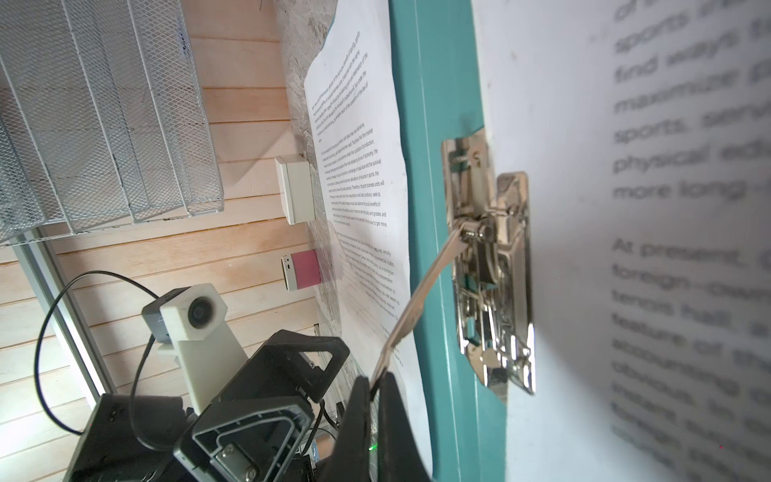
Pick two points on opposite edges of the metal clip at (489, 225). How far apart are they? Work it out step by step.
Real span ~ 9.6 cm
Edge pixels: (481, 129), (504, 402)
Apparent span = sqrt((504 - 481)**2 + (402 - 129)**2) = 274 px
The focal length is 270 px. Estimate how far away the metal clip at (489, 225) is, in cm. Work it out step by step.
Distance from the camera = focal length * real span / apparent span = 270 * 9.6 / 274 = 9.5 cm
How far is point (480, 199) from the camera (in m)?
0.095
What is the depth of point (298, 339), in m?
0.219
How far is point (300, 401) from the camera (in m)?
0.153
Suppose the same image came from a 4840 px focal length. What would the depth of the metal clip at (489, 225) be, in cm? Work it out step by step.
Distance from the camera = focal length * real span / apparent span = 4840 * 9.6 / 274 = 169.6 cm
